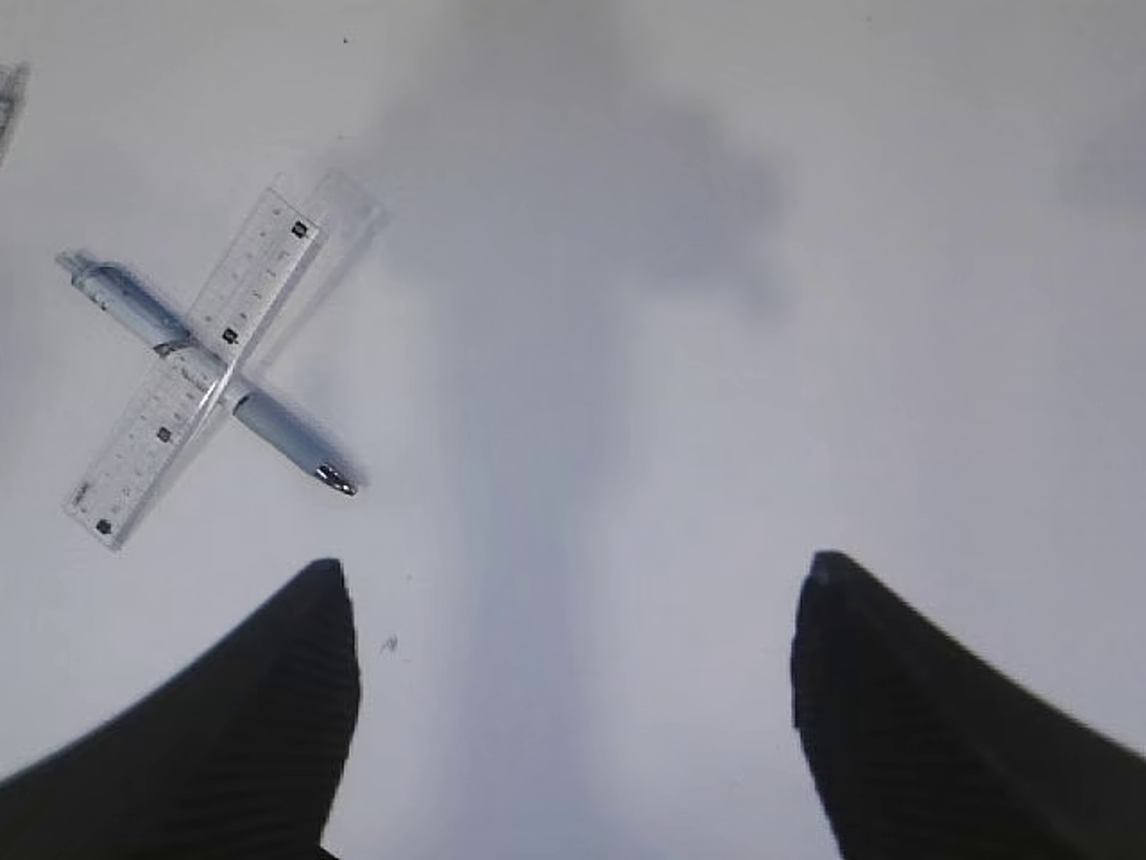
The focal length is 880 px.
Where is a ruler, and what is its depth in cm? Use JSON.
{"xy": [276, 242], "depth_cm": 32.3}
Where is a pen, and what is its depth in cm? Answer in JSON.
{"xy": [110, 285], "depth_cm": 34.4}
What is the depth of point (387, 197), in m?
0.34
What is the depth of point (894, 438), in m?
0.32
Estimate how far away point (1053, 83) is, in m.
0.30
